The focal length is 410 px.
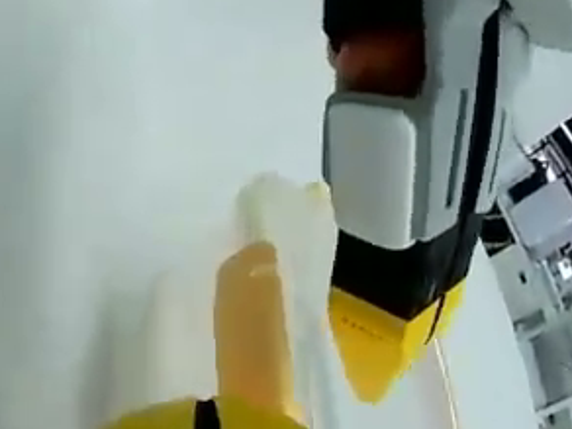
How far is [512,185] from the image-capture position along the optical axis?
2.470 m

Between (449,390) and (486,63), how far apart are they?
0.404m

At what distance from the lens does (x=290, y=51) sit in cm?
58.3

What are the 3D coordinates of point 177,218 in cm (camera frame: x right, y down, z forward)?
(-6.2, 0.2, 23.2)

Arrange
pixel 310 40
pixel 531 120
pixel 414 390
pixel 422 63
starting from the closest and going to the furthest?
1. pixel 422 63
2. pixel 414 390
3. pixel 310 40
4. pixel 531 120

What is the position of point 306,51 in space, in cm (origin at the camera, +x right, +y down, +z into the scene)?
(4.1, -26.3, 64.0)

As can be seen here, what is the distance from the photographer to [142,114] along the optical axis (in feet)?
0.842

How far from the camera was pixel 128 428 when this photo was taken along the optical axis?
0.265ft

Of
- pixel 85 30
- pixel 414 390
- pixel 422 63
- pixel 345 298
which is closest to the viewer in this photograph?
pixel 422 63

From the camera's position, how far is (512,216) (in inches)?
87.70

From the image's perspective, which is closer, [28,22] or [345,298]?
[345,298]

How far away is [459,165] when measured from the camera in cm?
9.1

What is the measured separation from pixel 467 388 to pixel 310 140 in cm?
35.3

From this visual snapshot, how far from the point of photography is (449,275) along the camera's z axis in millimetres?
113

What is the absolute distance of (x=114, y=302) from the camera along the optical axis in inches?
6.82

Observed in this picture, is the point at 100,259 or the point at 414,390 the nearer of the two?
the point at 100,259

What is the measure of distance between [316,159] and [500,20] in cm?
33.9

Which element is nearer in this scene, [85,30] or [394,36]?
[394,36]

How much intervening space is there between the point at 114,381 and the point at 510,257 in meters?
2.354

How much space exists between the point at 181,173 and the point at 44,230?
4.19 inches

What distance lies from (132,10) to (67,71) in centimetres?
13.5

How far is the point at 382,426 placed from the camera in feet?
0.917

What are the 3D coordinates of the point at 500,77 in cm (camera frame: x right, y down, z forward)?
(5.9, -3.6, 9.7)
